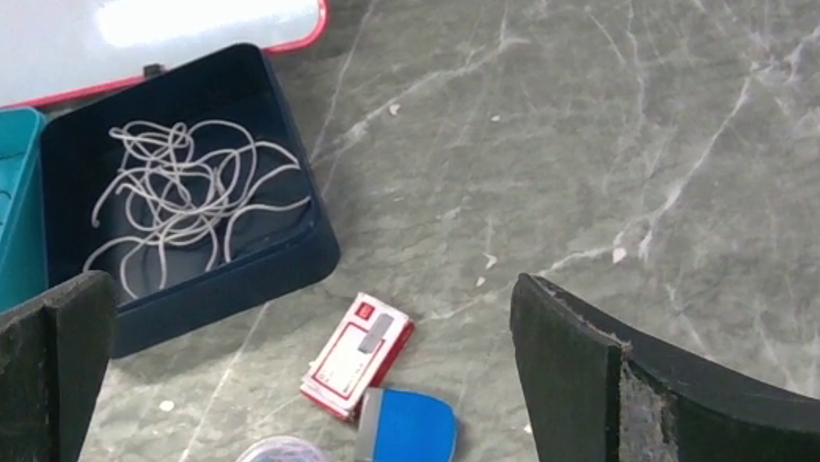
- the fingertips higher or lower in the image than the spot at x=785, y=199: Lower.
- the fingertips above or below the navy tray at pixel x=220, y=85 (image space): Below.
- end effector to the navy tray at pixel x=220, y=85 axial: 0.337 meters.
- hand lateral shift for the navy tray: 0.088 meters left.
